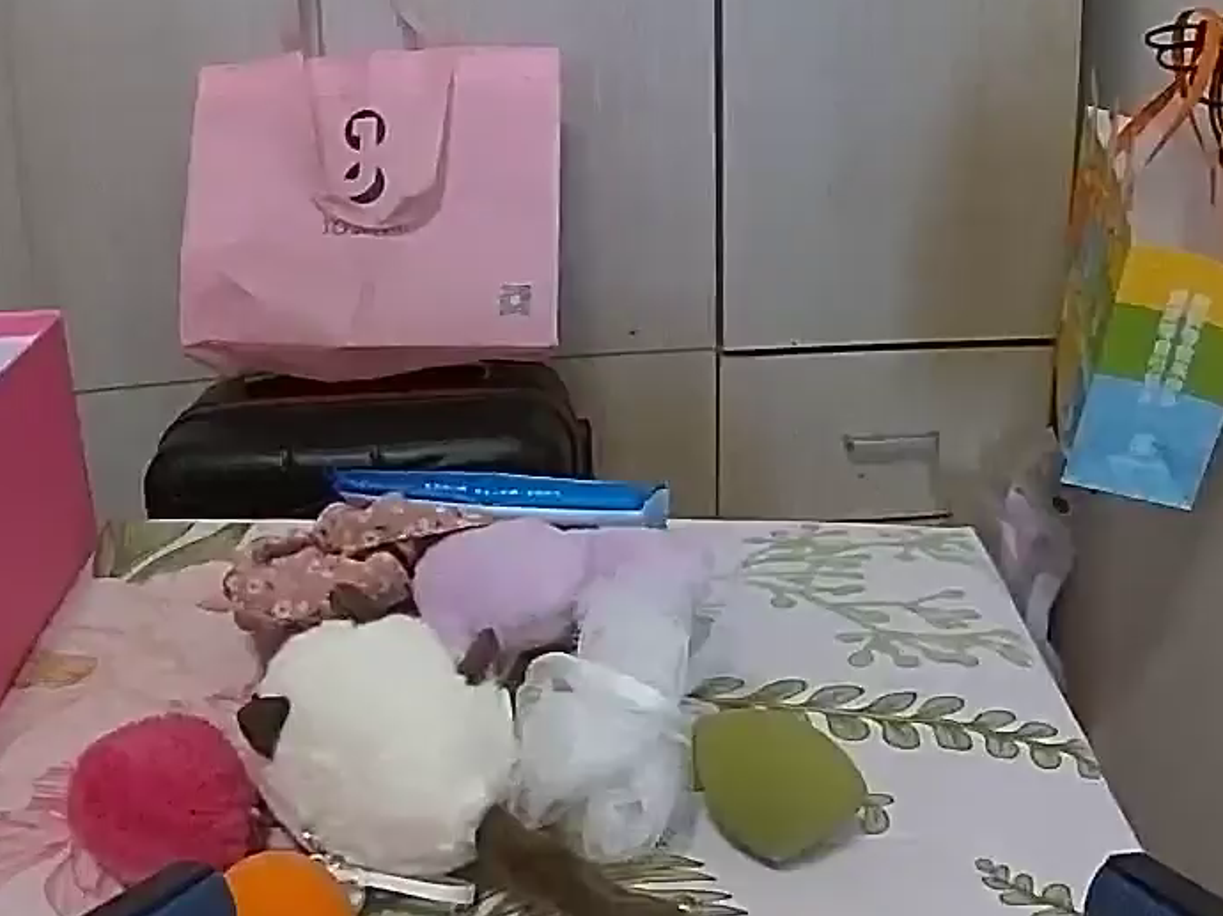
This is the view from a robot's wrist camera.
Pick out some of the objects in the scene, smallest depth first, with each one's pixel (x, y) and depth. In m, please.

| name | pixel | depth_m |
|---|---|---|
| white plush toy | [378, 752] | 0.353 |
| red plush ball | [148, 796] | 0.356 |
| green plush toy | [777, 787] | 0.379 |
| black case | [250, 445] | 1.022 |

